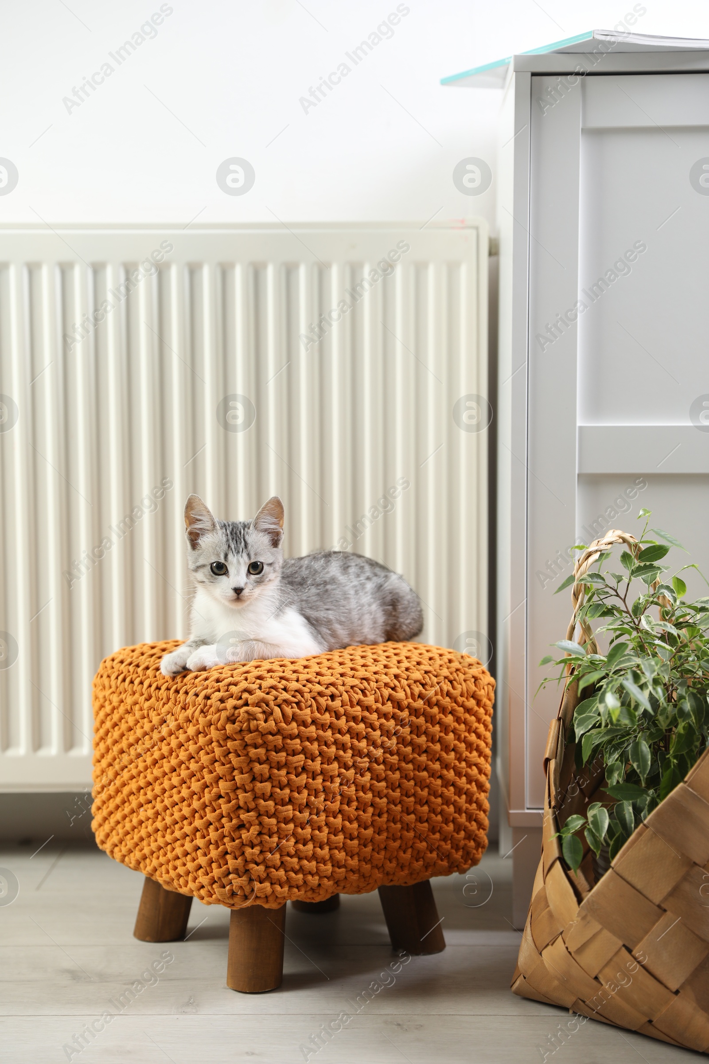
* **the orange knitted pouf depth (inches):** 37.9
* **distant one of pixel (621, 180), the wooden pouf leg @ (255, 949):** pixel (621, 180)
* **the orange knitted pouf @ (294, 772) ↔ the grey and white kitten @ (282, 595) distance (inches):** 9.0
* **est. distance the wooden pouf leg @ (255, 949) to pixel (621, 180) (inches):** 41.1
